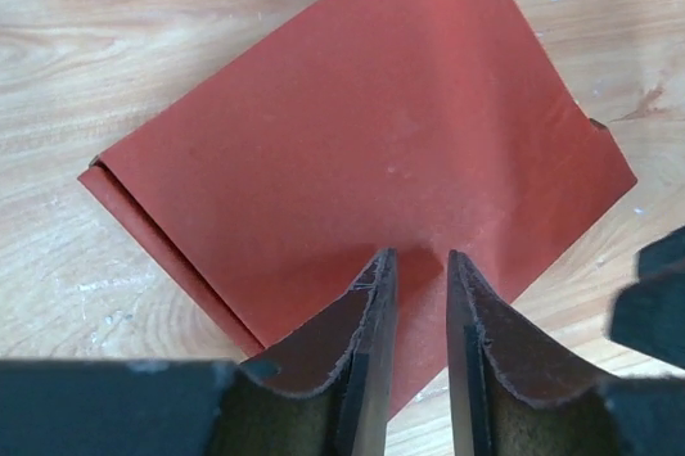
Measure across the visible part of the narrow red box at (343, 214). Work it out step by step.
Physical span ≈ 12.3 cm
Edges: (207, 311), (552, 66)
Span in pixels = sqrt((552 - 207)^2 + (311 - 66)^2) = 423 px
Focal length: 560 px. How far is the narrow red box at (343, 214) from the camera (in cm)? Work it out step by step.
Depth = focal length * physical span / span in pixels = 560 * 12.3 / 423 = 16.3 cm
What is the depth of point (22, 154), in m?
0.15
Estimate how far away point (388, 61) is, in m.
0.16
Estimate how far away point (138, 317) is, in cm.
16.4
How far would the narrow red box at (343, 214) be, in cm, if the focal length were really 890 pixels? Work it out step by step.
Depth = focal length * physical span / span in pixels = 890 * 12.3 / 423 = 25.9 cm
